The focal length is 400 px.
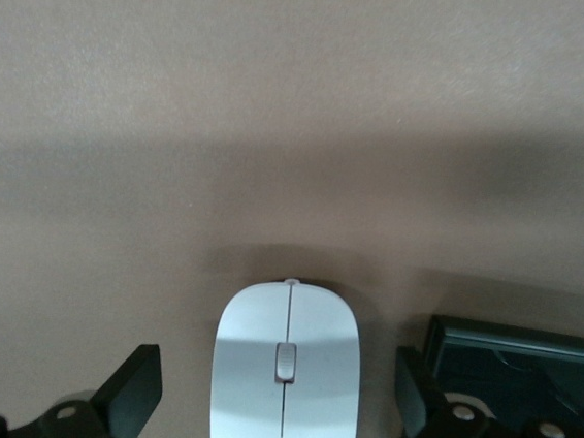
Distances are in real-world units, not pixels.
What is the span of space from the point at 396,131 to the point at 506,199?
49mm

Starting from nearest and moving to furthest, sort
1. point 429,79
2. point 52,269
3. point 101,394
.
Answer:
1. point 101,394
2. point 429,79
3. point 52,269

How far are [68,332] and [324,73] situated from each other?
0.502 feet

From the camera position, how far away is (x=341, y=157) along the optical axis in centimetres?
15.0

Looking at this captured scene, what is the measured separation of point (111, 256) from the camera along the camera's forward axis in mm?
167

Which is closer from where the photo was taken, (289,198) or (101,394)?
(101,394)

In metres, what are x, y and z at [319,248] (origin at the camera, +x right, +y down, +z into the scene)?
(0.011, 0.012, 0.159)

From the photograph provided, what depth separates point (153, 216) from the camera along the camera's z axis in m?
0.161

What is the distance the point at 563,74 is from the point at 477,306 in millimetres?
91

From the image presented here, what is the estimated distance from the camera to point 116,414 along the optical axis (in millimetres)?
117

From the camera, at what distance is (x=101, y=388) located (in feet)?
0.392

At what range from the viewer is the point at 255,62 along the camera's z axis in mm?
144

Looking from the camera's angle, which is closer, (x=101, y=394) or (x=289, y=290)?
(x=101, y=394)

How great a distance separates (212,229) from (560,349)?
0.463ft

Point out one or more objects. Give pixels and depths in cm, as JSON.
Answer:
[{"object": "mouse", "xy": [287, 371], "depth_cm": 14.6}]

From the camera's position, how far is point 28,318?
17.7 centimetres

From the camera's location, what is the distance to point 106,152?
0.157m

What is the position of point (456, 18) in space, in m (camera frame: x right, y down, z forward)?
(0.057, -0.069, 0.135)
